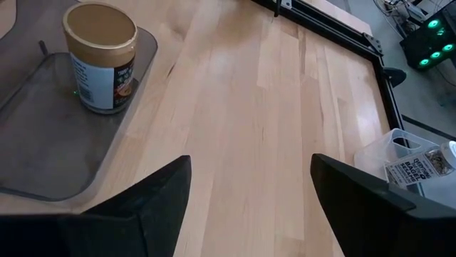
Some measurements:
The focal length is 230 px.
Measured against the claw, the grey tray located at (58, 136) lies left.
The range from the camera to the white-capped jar located at (431, 164) is 36.9 centimetres.
Compared with the fingertips, the white-capped jar located at (431, 164) sits off to the side by 31.8 centimetres to the right.
Along where the gripper points, the separation between its tips and the grey tray is 13.7 centimetres.
